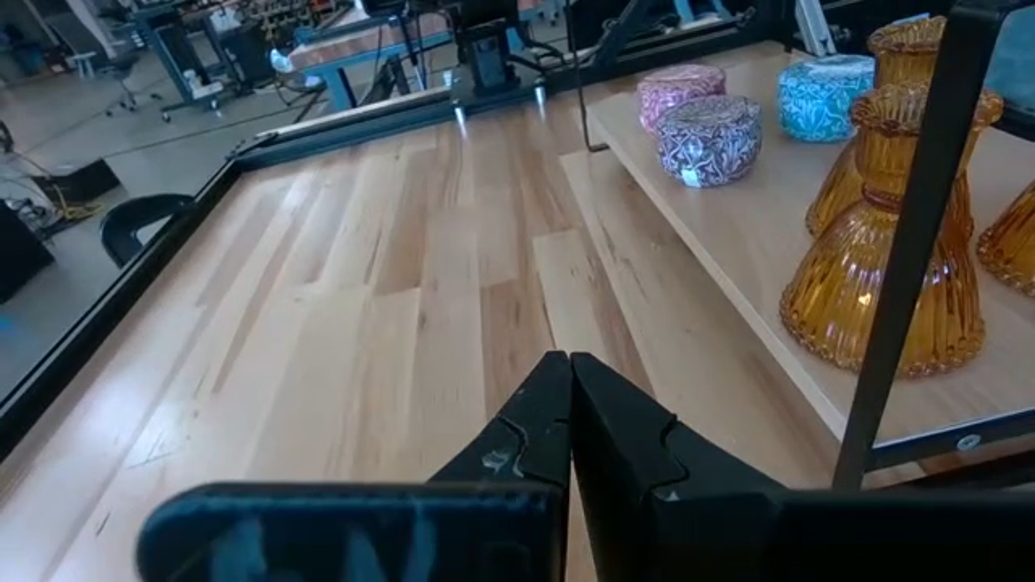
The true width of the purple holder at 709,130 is 6.1 cm.
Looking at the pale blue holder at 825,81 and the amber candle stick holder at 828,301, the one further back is the pale blue holder.
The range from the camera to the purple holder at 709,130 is 30.6 cm.
